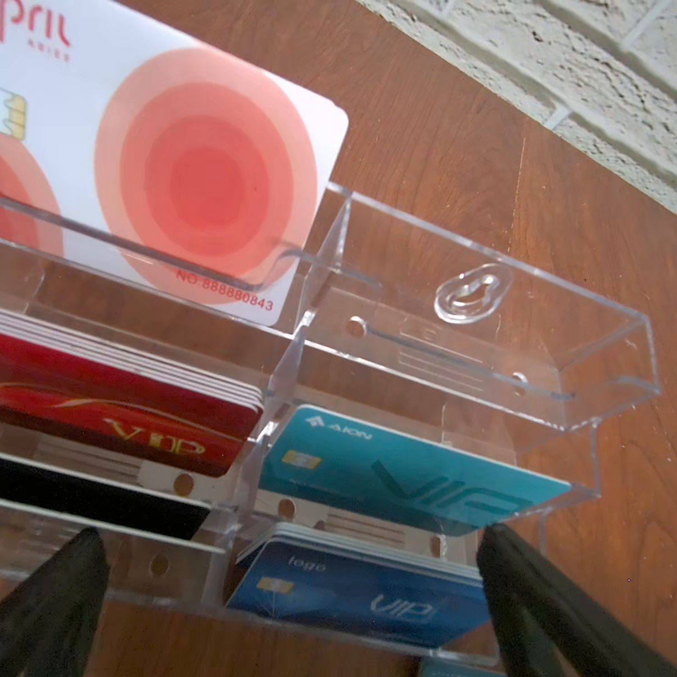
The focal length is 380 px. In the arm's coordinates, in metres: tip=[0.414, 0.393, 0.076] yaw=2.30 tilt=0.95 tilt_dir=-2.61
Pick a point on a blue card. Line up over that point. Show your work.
Blue card: pixel (357, 593)
Spot straight below the gripper: (276, 546)
Gap right in the image ≈ 0.032 m
Gap up in the image ≈ -0.014 m
Image right, in the arm's axes = (cos(yaw), sin(yaw)) = (cos(2.30), sin(2.30)) = (-0.666, 0.746)
Image up, in the arm's axes = (-sin(yaw), cos(yaw)) = (-0.746, -0.666)
Move = gap right × image right + gap up × image up = 0.032 × (-0.666, 0.746) + (-0.014) × (-0.746, -0.666) = (-0.011, 0.033) m
New position = tip + move = (0.414, 0.393) + (-0.011, 0.033) = (0.403, 0.426) m
Length of the move = √((-0.011)² + 0.033²) = 0.035 m
Lined up before the move (within 0.02 m)? 0.035 ≥ 0.02, so no
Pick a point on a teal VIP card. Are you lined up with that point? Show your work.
Teal VIP card: pixel (339, 461)
Spot straight below the gripper: (276, 546)
Gap right in the image ≈ 0.017 m
Gap up in the image ≈ 0.021 m
Image right, in the arm's axes = (cos(yaw), sin(yaw)) = (cos(2.30), sin(2.30)) = (-0.666, 0.746)
Image up, in the arm's axes = (-sin(yaw), cos(yaw)) = (-0.746, -0.666)
Move = gap right × image right + gap up × image up = 0.017 × (-0.666, 0.746) + 0.021 × (-0.746, -0.666) = (-0.027, -0.001) m
New position = tip + move = (0.414, 0.393) + (-0.027, -0.001) = (0.387, 0.392) m
Length of the move = √((-0.027)² + (-0.001)²) = 0.027 m
Lined up (within 0.02 m)? 0.027 ≥ 0.02, so no
